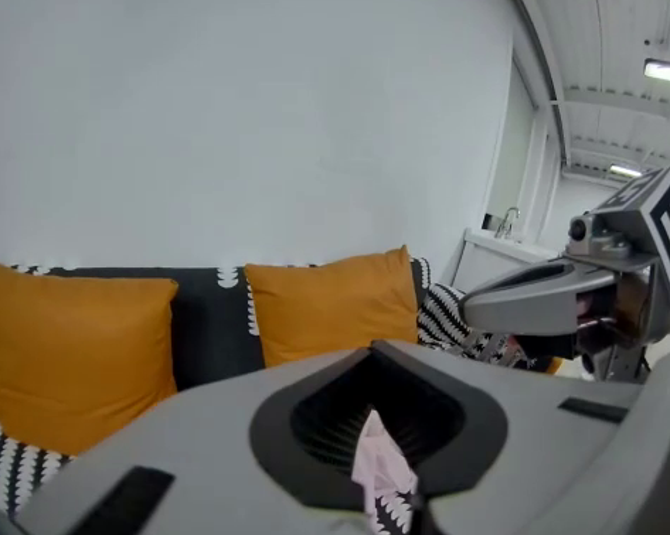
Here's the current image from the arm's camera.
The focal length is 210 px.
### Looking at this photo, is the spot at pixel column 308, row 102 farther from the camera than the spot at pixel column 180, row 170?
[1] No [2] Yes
[2] Yes

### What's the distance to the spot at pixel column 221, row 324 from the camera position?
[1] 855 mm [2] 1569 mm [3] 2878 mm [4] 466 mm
[4] 466 mm

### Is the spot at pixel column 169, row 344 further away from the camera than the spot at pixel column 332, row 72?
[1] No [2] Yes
[1] No

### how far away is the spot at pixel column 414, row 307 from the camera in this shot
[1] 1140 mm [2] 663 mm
[2] 663 mm

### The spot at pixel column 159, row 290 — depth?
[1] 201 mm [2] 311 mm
[2] 311 mm

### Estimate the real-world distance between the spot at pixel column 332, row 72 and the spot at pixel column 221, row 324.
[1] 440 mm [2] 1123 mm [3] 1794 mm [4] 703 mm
[4] 703 mm

